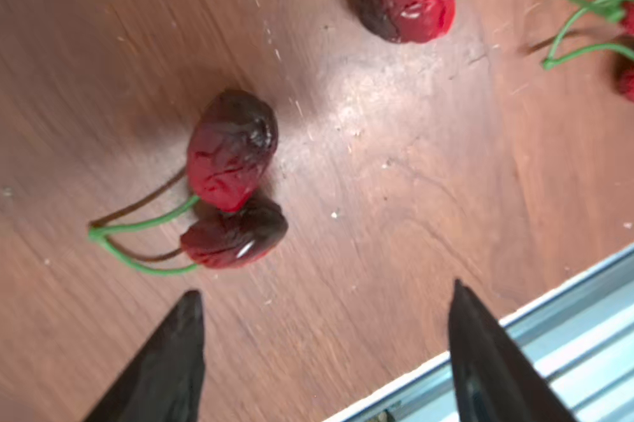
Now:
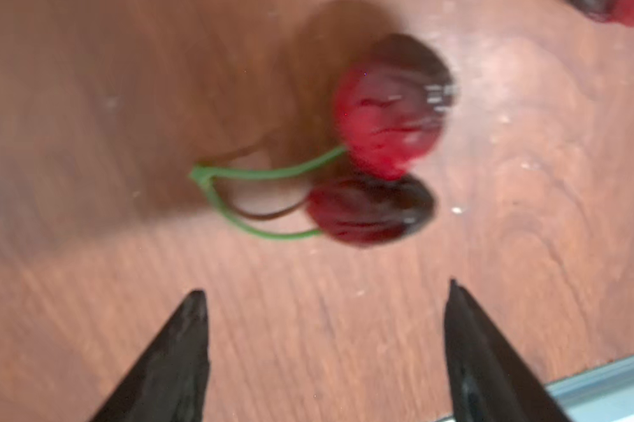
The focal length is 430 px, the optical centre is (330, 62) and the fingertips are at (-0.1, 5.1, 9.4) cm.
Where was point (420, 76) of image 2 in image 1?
[233, 127]
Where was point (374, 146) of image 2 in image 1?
[209, 188]
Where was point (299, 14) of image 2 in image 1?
[151, 89]
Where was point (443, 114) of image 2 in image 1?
[267, 150]
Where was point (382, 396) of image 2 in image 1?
[314, 385]
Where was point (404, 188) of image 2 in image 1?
[251, 214]
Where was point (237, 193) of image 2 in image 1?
[134, 242]
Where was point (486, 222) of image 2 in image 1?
[364, 219]
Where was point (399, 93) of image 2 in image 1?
[221, 143]
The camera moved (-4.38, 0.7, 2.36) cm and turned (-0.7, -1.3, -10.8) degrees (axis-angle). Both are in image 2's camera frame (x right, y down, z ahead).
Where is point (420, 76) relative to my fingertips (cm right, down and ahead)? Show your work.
Match in image 1: (233, 127)
Lens distortion: small
Corrected for the turn = (233, 127) rotated by (0.7, 1.3, 10.8) degrees = (233, 103)
Parallax in x = 233 − 420 = -187 px
Pixels from centre = 233 − 330 = -97 px
Depth = (focal length × move right − pixels from centre × move ahead) / parallax = (430 × (-4.38) − (-97) × 2.36) / (-187) = (-1883.4 − (-228.92)) / (-187) = -1654.48 / (-187) = 8.8 cm
Right of the camera = (x − centre x) × depth / focal length = (420 − 330) × 8.8 / 430 = 1.8 cm
Down from the camera = (y − centre y) × depth / focal length = (76 − 62) × 8.8 / 430 = 0.3 cm
Offset = (right, down, depth) − fingertips = (1.8, 0.3, 8.8) − (-0.1, 5.1, 9.4) = (1.9, -4.8, -0.6) cm
Between the fingers? no
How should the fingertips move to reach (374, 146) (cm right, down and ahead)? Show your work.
Match in image 1: (209, 188)
Lens distortion: small
Corrected for the turn = (209, 188) rotated by (0.7, 1.3, 10.8) degrees = (199, 158)
Parallax in x = 199 − 374 = -175 px
Pixels from centre = 199 − 330 = -131 px
Depth = (focal length × move right − pixels from centre × move ahead) / parallax = (430 × (-4.38) − (-131) × 2.36) / (-175) = (-1883.4 − (-309.16)) / (-175) = -1574.24 / (-175) = 9.0 cm
Right of the camera ≈ 0.9 cm
Down from the camera ≈ 1.6 cm
Offset = (right, down, depth) − fingertips = (0.9, 1.6, 9.0) − (-0.1, 5.1, 9.4) = (1.0, -3.5, -0.4) cm
Between the fingers? no
